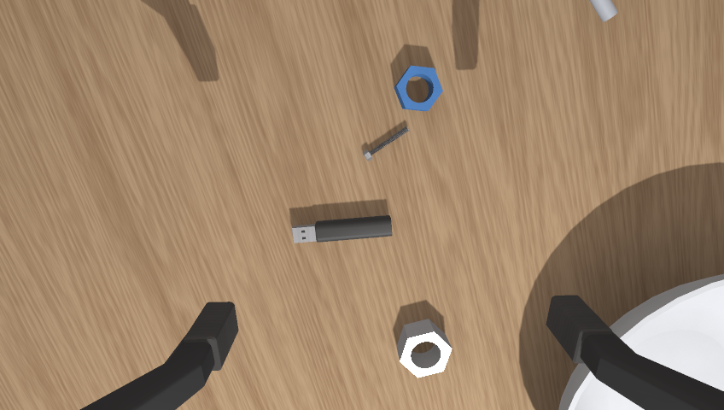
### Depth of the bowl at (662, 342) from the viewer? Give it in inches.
About 8.4 in

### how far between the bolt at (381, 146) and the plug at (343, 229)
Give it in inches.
About 1.8 in

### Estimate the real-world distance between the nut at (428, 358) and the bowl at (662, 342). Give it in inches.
About 5.5 in

